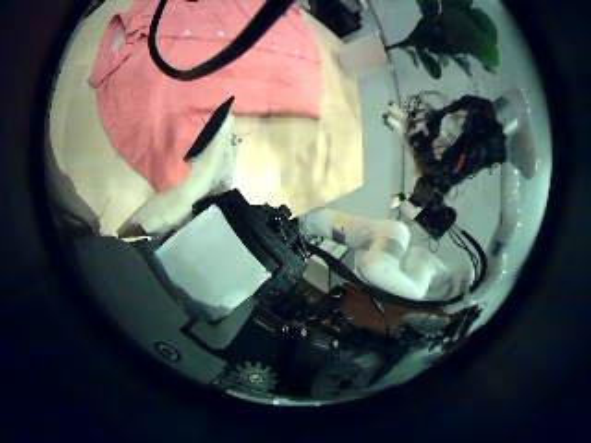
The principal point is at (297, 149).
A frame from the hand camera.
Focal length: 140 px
<question>Straight-line distance, point <305, 192> to point <368, 115>?
1. 46.2 cm 2. 92.9 cm 3. 11.4 cm 4. 23.0 cm</question>
<answer>2.</answer>
<question>Which lies at a shorter distance from the camera: point <346, 165> or point <283, 115>?
1. point <346, 165> 2. point <283, 115></question>
<answer>2.</answer>
<question>From point <351, 59>, how far is point <283, 115>?
1. 43.5 cm 2. 20.1 cm</question>
<answer>1.</answer>
<question>Depth-wise, point <368, 115> or point <322, 80>: which comes first?
1. point <368, 115> 2. point <322, 80></question>
<answer>2.</answer>
